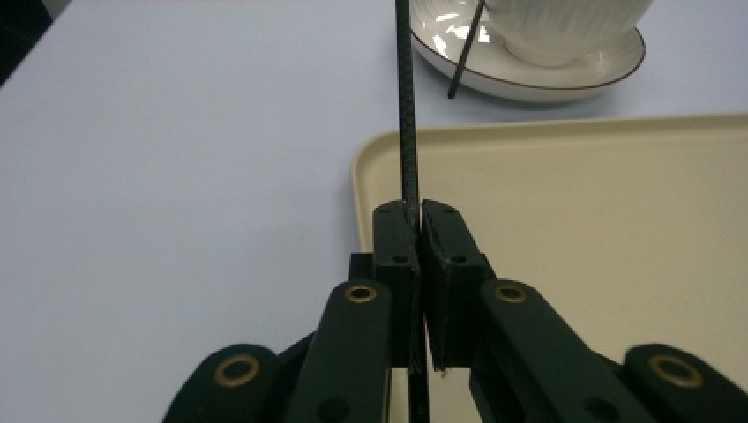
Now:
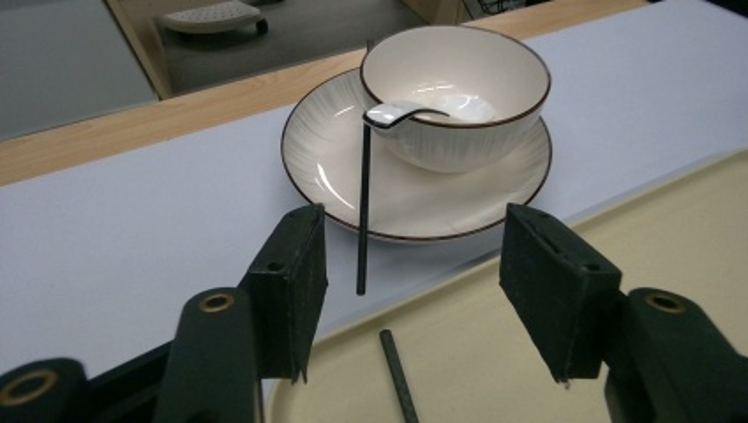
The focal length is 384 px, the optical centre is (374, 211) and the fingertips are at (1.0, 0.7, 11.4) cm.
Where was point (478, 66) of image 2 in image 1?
out of view
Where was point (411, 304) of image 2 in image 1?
[486, 130]
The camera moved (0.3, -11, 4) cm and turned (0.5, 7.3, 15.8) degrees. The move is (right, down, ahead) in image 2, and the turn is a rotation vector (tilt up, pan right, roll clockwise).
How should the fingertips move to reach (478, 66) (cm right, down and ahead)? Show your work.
Same point in image 1: out of view, so can't triangulate
Depth by eye ≈ 26.9 cm
Right of the camera ≈ 7.4 cm
Down from the camera ≈ -10.3 cm
From the fingertips = (right, down, depth) - fingertips = (7.4, -10.3, 26.9) - (1.0, 0.7, 11.4) = (6.4, -11.0, 15.5) cm
Between the fingers? no
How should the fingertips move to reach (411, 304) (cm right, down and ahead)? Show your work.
Same point in image 1: (486, 130)
Lens distortion: small
With the camera's turn undone = (486, 130) rotated by (-0.5, -7.3, -15.8) degrees = (410, 115)
Disparity in y = 115 - 304 = -189 px
Pixels from centre = 115 - 211 = -96 px
Depth = (focal length * move down - pixels from centre * move ahead) / disparity = (384 * (-11) - (-96) * 4) / (-189) = (-4224 - (-384)) / (-189) = -3840 / (-189) = 20.3 cm
Right of the camera = (x - centre x) * depth / focal length = (411 - 374) * 20.3 / 384 = 2.0 cm
Down from the camera = (y - centre y) * depth / focal length = (304 - 211) * 20.3 / 384 = 4.9 cm
From the fingertips = (right, down, depth) - fingertips = (2.0, 4.9, 20.3) - (1.0, 0.7, 11.4) = (1.0, 4.2, 8.9) cm
Between the fingers? no
